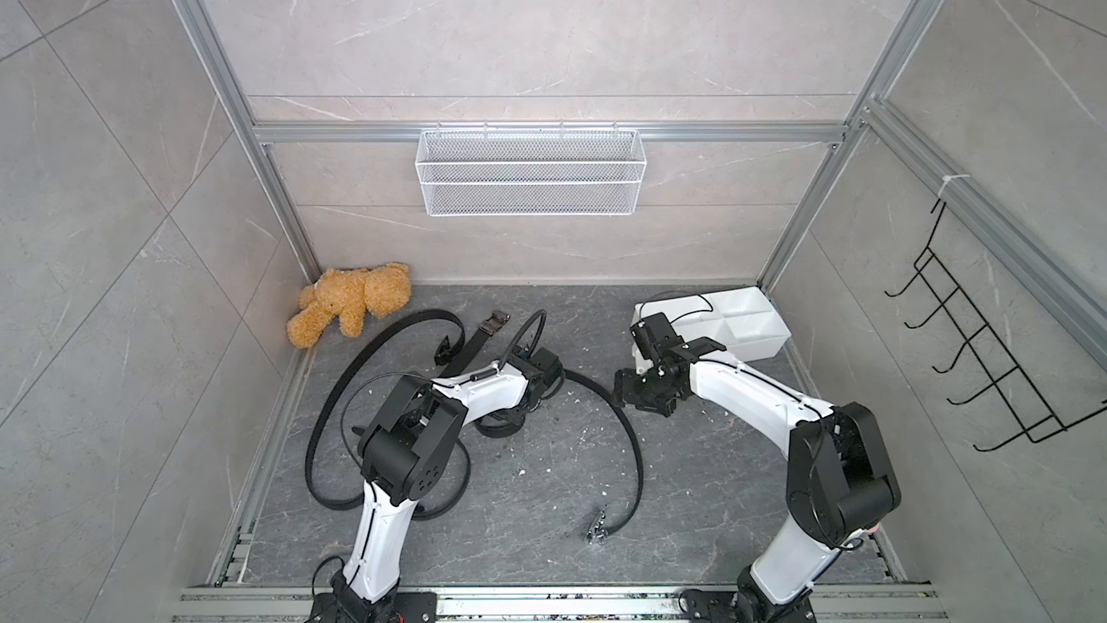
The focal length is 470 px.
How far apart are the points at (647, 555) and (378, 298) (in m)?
0.765
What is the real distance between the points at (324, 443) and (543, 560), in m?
0.493
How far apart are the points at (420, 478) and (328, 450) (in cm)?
50.1
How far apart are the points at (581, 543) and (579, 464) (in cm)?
14.5
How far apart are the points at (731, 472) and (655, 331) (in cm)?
37.9
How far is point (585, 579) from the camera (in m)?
0.794
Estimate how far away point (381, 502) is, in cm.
56.7
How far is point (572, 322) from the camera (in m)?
1.156
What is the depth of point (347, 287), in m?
1.083
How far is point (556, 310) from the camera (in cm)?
117.4
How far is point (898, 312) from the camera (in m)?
0.860
